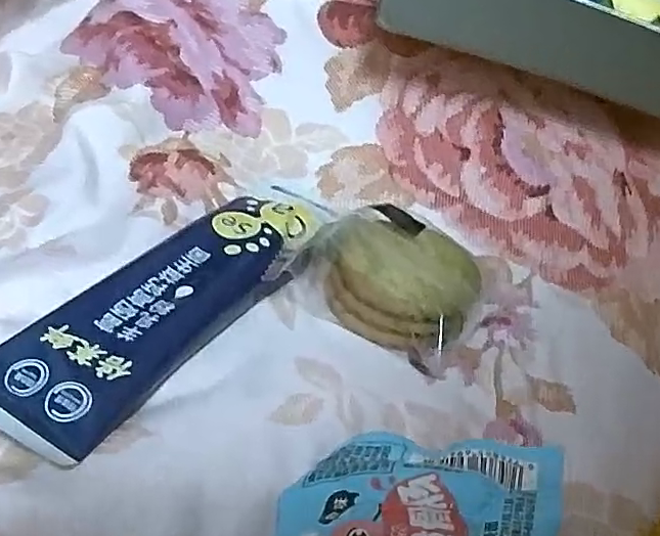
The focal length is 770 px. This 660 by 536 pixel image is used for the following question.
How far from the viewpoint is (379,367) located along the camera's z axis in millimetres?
229

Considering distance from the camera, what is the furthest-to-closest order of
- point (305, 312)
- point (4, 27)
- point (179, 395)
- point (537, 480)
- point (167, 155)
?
1. point (4, 27)
2. point (167, 155)
3. point (305, 312)
4. point (179, 395)
5. point (537, 480)

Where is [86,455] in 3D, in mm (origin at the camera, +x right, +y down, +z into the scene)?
(-58, 42, 170)

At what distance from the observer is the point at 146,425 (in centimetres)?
18.6

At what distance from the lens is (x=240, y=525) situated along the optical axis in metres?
0.168

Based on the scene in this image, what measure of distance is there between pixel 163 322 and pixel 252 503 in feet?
0.197

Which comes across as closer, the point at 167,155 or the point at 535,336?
the point at 535,336

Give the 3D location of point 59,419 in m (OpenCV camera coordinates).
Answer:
(-0.065, 0.034, 0.173)

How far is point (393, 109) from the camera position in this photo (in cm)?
32.9

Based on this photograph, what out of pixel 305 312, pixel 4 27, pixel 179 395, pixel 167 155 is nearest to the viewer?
pixel 179 395

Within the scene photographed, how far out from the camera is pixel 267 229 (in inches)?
10.12

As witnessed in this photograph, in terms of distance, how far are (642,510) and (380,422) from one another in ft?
0.269

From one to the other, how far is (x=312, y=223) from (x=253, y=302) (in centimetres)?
4.3

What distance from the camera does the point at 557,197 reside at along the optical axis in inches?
12.58

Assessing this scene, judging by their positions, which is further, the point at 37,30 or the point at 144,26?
the point at 37,30

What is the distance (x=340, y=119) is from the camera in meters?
0.331

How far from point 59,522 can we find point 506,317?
170mm

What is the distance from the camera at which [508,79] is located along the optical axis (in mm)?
316

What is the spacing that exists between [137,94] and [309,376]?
0.154 m

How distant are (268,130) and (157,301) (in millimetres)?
134

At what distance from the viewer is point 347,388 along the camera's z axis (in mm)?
217

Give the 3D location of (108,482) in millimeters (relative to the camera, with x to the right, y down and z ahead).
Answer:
(-52, 48, 166)

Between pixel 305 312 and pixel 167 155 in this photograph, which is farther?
pixel 167 155
